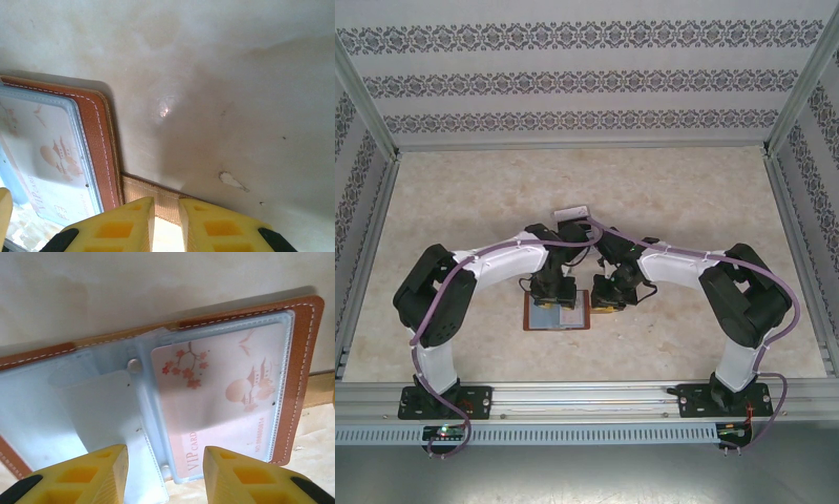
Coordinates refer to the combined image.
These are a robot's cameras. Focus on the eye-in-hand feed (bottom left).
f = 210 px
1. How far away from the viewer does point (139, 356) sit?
approx. 8.5 centimeters
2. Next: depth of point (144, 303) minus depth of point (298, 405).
approx. -3.0 centimeters
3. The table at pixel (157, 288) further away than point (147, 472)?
no
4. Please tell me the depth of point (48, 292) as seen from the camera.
approx. 7.4 centimeters
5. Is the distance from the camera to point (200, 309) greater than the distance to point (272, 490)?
yes
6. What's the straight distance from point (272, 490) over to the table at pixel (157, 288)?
approx. 7.6 centimeters
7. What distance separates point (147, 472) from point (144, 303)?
approx. 9.4 centimeters
